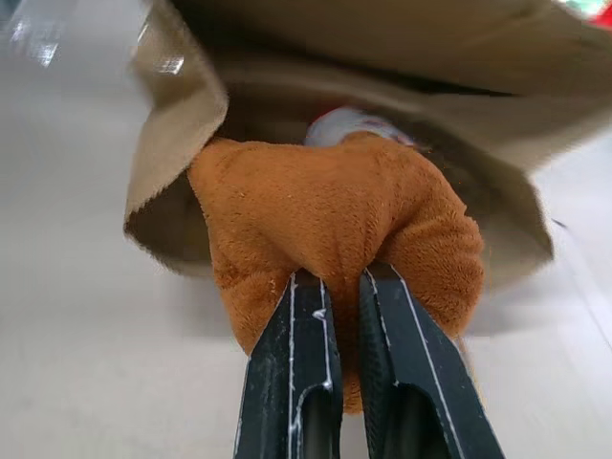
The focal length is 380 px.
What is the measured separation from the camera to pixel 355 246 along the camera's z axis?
3.47 inches

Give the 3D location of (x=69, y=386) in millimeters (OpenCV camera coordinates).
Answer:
(-88, 60, 141)

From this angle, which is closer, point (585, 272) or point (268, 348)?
point (268, 348)

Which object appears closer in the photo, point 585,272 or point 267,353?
point 267,353

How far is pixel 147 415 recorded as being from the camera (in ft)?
0.465

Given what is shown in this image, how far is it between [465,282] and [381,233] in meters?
0.030

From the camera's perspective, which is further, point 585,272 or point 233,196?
point 585,272

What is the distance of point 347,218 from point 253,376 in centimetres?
4.1

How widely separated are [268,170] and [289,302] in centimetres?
3.9

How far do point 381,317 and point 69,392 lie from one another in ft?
0.431

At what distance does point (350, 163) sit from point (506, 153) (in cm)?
10.3

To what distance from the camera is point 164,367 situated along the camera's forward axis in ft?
0.500

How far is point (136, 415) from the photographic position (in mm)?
141

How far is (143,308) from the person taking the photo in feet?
0.532

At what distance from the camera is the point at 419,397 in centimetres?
5.9

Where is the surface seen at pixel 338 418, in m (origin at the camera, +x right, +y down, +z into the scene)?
(0.006, 0.030, 0.060)

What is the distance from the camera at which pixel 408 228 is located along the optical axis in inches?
4.06

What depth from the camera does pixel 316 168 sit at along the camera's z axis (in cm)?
9.7

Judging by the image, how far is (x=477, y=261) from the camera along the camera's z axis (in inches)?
4.14

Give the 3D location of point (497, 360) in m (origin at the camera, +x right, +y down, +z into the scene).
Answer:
(0.100, 0.067, 0.190)

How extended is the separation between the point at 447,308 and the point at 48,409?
0.143m

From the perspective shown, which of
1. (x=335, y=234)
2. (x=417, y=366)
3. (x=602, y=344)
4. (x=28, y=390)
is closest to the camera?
(x=417, y=366)

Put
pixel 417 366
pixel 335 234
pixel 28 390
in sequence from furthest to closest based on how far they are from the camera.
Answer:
pixel 28 390 → pixel 335 234 → pixel 417 366
